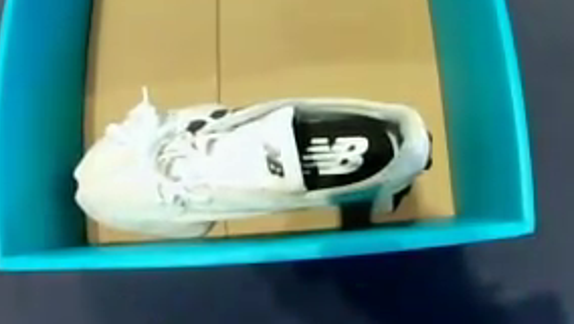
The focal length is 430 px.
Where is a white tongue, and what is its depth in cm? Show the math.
Location: (251, 156)
Opposite edges: (247, 121), (257, 190)
Apparent size = sqrt((257 - 247)^2 + (190 - 121)^2) = 70 px
True size: about 4.5 cm
Distance from the camera = focal length * true size / apparent size = 430 * 4.5 / 70 = 27.6 cm
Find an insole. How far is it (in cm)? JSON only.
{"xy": [346, 150], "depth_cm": 33.3}
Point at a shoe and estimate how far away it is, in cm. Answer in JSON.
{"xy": [166, 173], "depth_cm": 28.6}
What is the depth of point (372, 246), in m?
0.24
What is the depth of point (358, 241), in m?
0.24
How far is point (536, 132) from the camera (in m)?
0.40
